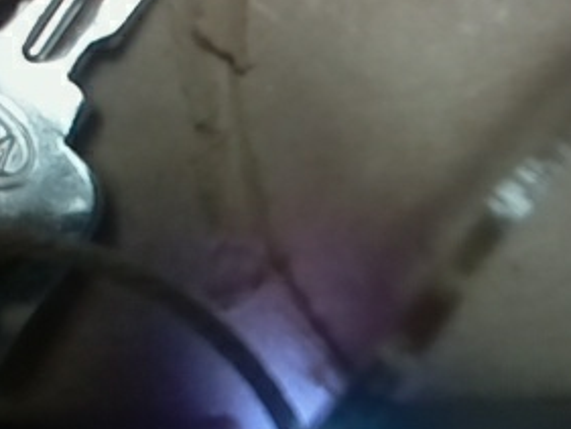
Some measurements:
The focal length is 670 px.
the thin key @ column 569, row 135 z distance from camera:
2.1 inches
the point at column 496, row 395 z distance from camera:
2.3 inches
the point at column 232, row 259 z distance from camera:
2.2 inches
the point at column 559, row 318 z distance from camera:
2.2 inches
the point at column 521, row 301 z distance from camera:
2.2 inches
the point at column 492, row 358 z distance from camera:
2.2 inches
